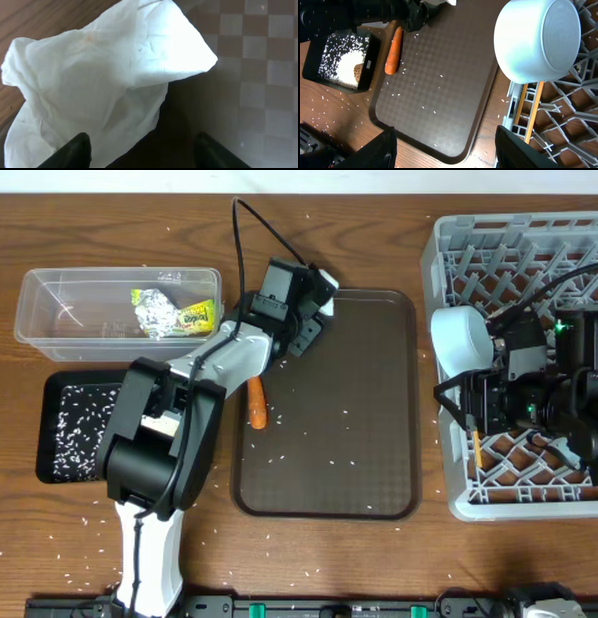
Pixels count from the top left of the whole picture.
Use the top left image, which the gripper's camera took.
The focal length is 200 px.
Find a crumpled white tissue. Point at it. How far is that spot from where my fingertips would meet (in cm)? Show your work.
Where the fingertips would meet: at (139, 142), depth ≈ 9.5 cm
Crumpled white tissue: at (110, 78), depth ≈ 9.4 cm
Ahead = object depth − fingertip depth = 9.4 − 9.5 = -0.1 cm
Right of the fingertips ≈ -1.4 cm
Down from the fingertips ≈ -3.1 cm
Straight-line distance = √(ahead² + right² + down²) = √((-0.1)² + (-1.4)² + (-3.1)²) = 3.4 cm
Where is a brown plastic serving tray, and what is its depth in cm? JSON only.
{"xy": [276, 53], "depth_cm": 10.5}
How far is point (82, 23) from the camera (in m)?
0.137
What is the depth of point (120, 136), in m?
0.096
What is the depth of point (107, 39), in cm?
9.6
